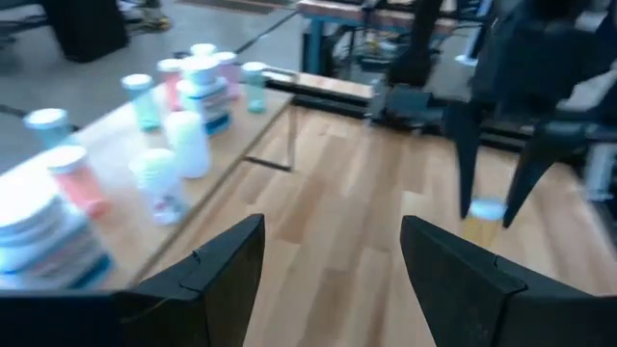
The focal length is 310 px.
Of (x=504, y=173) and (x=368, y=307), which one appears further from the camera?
(x=504, y=173)

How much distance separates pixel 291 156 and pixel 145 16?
3.83m

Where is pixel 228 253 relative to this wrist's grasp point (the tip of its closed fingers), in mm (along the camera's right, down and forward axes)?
(-30, 0, -35)

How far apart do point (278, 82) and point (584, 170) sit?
686 mm

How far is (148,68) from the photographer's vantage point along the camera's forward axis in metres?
2.76

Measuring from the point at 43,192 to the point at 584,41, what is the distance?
0.34m

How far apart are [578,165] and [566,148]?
1.717ft

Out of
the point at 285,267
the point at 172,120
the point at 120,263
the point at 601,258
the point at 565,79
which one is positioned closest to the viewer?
the point at 565,79

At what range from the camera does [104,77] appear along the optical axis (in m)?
2.58

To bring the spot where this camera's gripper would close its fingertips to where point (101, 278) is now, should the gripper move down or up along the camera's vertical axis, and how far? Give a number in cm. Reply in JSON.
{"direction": "down", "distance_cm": 5.5}

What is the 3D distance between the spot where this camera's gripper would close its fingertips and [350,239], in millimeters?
357

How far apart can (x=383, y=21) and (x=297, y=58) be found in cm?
173.8

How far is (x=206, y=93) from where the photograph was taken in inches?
13.38

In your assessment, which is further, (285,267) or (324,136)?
(324,136)

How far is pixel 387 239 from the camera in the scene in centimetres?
46.0

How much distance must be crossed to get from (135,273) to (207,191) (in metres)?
0.10

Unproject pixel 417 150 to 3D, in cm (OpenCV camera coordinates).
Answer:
(21.8, -5.1, 63.4)

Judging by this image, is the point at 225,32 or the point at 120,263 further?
the point at 225,32

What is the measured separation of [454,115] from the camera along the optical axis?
0.24 meters

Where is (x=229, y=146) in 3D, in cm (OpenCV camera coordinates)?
(-9.4, -3.5, 36.3)

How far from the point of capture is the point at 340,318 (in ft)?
1.21

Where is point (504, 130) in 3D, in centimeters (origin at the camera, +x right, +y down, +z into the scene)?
(42.3, -9.9, 67.5)

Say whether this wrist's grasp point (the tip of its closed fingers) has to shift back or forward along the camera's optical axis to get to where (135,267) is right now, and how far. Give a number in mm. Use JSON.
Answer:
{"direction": "forward", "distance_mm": 128}

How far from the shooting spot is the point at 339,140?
645mm

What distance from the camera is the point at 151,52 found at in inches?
120.20

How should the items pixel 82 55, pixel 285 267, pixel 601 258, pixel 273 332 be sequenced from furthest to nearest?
1. pixel 82 55
2. pixel 601 258
3. pixel 285 267
4. pixel 273 332

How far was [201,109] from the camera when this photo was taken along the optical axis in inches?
13.61
